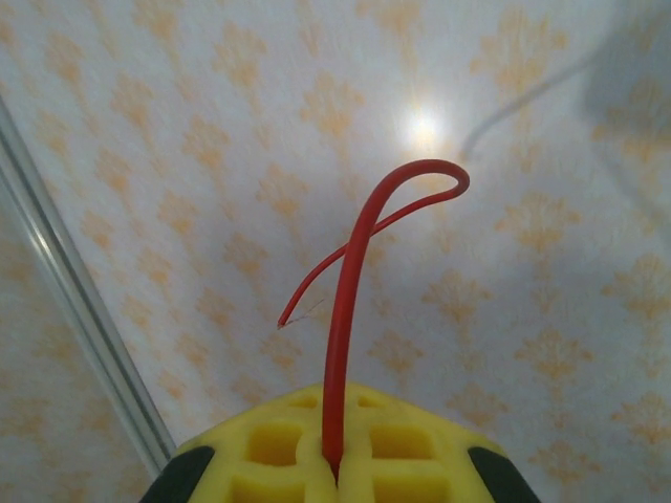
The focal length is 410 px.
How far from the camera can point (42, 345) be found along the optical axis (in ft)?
1.74

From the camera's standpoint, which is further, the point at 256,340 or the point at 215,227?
the point at 256,340

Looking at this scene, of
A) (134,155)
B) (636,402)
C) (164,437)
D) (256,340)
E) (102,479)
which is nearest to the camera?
(636,402)

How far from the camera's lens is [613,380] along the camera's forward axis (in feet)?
1.11

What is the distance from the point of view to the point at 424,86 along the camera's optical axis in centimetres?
30.6

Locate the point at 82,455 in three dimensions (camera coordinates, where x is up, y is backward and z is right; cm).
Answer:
(-28.7, -56.2, -35.6)

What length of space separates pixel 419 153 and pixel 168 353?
44.7cm

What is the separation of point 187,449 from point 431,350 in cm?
35.8

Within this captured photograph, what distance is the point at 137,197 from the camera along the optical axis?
1.542ft

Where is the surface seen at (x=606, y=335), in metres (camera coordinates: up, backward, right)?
(-0.070, -0.325, 0.214)

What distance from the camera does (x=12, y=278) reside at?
509mm

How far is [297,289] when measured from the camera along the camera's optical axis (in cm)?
42.8

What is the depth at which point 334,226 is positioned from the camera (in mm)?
384

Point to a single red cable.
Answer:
(345, 305)

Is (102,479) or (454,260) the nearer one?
(454,260)

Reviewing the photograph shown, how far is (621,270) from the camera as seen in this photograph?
0.30 metres

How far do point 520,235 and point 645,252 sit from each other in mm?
84

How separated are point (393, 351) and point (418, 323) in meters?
0.05
